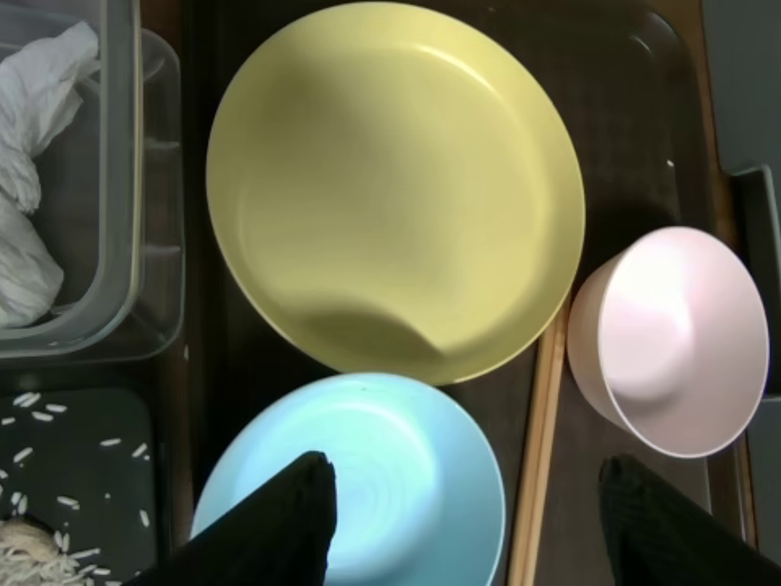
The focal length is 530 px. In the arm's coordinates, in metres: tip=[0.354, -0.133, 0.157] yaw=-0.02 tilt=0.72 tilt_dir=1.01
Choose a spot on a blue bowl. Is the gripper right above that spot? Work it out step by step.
Blue bowl: pixel (420, 494)
Going straight down, the gripper lands at: (316, 412)
Error right in the picture ≈ 0.052 m
Error up in the picture ≈ -0.040 m
Picture right, in the arm's axes = (cos(yaw), sin(yaw)) = (cos(-0.02), sin(-0.02)) = (1.000, -0.020)
Picture up, in the arm's axes = (-sin(yaw), cos(yaw)) = (0.020, 1.000)
Move = error right × picture right + error up × picture up = 0.052 × (1.000, -0.020) + (-0.040) × (0.020, 1.000) = (0.051, -0.041) m
Target = tip + move = (0.354, -0.133) + (0.051, -0.041) = (0.405, -0.174) m
Length of the move = √(0.051² + (-0.041)²) = 0.065 m
Lined up (within 0.02 m)? 0.065 ≥ 0.02, so no
